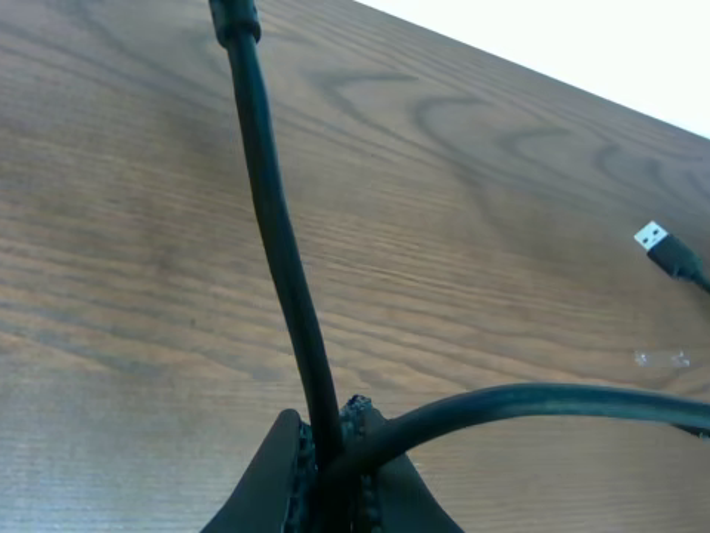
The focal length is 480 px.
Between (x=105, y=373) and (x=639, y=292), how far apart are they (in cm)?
51.3

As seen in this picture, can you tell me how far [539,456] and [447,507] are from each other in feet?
0.331

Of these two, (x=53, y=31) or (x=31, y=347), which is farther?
(x=53, y=31)

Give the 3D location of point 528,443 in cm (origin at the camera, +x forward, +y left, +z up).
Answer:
(40.7, -14.4, -14.8)

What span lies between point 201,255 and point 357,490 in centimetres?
27.8

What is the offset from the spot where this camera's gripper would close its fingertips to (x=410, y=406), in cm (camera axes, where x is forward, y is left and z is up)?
(27.1, -4.8, -7.2)

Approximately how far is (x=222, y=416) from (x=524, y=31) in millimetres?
465

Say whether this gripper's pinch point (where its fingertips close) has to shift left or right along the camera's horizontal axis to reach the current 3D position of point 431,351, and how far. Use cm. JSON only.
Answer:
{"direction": "right", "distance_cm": 6.6}

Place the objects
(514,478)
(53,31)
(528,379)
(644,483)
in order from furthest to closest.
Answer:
(644,483)
(528,379)
(514,478)
(53,31)

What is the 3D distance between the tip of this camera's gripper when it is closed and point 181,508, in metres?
0.236

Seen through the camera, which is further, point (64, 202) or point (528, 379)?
point (528, 379)

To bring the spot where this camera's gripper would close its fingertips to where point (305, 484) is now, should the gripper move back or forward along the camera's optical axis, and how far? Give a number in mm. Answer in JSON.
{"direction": "back", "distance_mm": 21}

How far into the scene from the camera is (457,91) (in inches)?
18.89

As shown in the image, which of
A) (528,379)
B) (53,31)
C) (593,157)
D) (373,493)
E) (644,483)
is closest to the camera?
(373,493)

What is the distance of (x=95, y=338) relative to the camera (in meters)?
0.281

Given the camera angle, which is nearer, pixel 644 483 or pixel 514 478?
pixel 514 478

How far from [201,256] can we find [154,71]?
0.143 metres

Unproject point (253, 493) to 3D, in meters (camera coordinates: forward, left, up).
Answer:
(0.061, 0.013, -0.029)

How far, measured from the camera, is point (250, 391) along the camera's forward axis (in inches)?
12.39

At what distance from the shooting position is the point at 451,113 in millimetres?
467

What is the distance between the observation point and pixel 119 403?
27.8cm

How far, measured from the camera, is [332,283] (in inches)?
14.25

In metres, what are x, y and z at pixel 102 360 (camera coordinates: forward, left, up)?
(0.280, 0.152, -0.057)

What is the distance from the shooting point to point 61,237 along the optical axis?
11.25 inches

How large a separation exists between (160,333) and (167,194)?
0.313 ft

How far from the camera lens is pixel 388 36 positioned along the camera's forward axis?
1.499ft

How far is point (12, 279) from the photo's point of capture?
0.269 metres
